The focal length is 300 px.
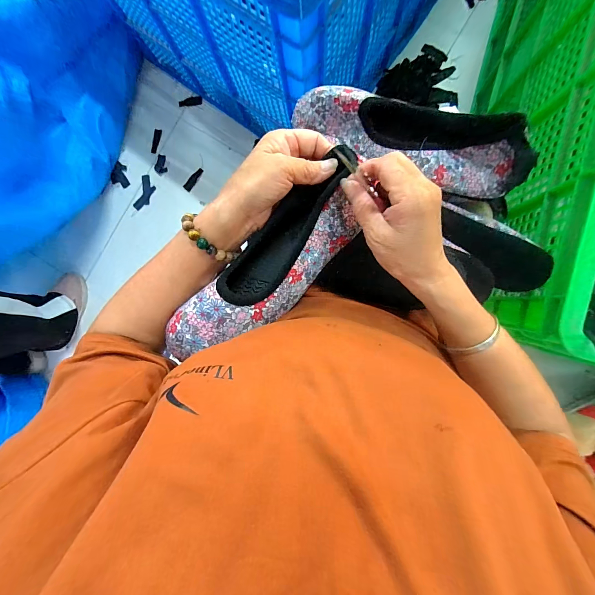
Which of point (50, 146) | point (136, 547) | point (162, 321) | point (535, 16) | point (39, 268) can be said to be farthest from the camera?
point (39, 268)

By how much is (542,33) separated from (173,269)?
800 millimetres

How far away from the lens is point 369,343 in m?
0.248

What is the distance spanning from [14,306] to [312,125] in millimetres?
891

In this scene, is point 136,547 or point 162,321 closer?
point 136,547

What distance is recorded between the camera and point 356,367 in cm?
22.8

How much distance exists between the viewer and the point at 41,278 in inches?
33.86

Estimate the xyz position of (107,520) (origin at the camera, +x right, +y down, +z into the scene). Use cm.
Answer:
(-8.5, 10.0, 13.5)

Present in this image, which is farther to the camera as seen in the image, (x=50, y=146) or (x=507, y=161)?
(x=50, y=146)

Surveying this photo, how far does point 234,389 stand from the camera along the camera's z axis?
0.197 metres

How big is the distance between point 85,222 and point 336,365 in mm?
1001

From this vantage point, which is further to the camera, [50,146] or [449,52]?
[449,52]

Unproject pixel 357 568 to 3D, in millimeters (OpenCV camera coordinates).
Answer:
(28, 129, 143)

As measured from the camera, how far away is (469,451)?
0.197 metres

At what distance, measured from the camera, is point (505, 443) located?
0.214m

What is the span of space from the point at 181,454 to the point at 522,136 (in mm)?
407

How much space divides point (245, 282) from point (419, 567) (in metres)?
0.221

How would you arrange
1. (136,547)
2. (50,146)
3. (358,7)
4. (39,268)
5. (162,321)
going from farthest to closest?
(39,268) > (50,146) > (358,7) > (162,321) > (136,547)

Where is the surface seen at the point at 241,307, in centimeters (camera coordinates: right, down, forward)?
(-5.0, 0.9, 27.1)

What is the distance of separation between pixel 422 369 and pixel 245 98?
0.773 meters

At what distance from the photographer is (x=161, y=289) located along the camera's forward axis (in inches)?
11.30

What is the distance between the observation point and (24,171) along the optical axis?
2.367 feet

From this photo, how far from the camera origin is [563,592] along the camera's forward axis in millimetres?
158
